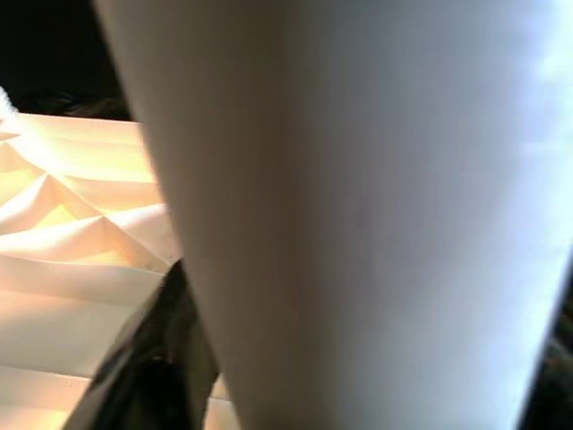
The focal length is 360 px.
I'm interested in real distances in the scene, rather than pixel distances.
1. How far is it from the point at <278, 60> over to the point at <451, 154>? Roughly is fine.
3 centimetres
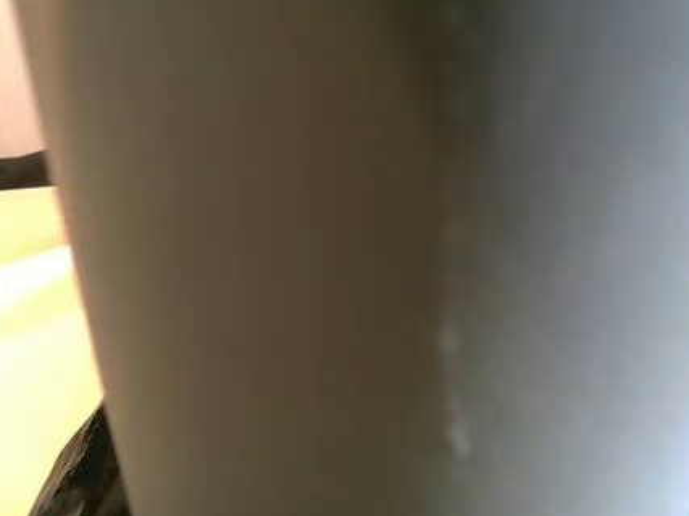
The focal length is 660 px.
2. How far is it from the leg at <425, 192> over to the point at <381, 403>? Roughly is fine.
2 centimetres
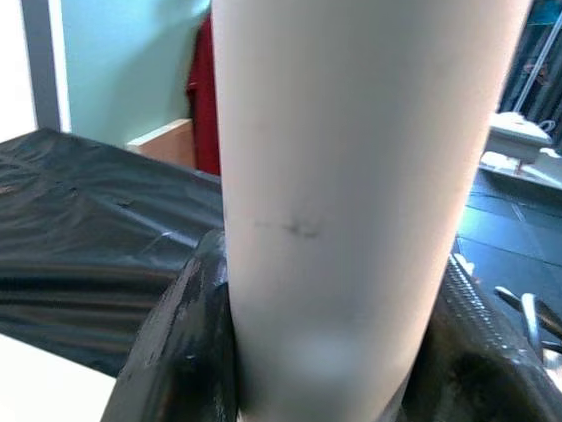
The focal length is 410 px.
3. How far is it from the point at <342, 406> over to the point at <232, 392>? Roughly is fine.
2 centimetres
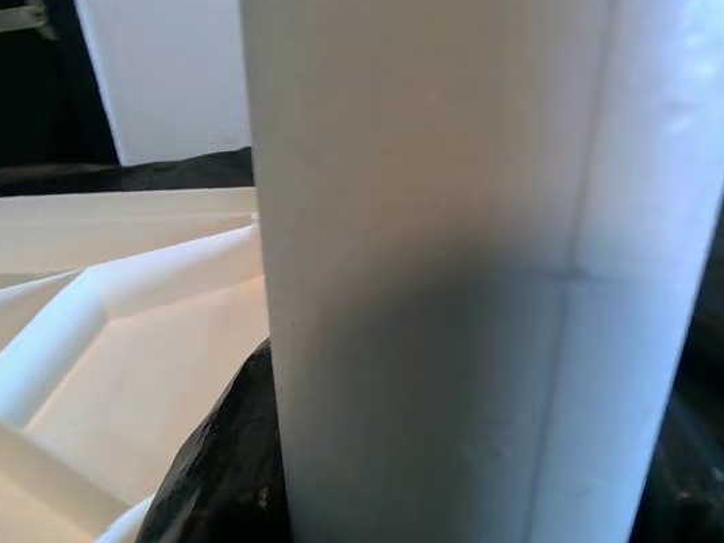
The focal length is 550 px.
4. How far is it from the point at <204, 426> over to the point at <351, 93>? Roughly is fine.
4 centimetres
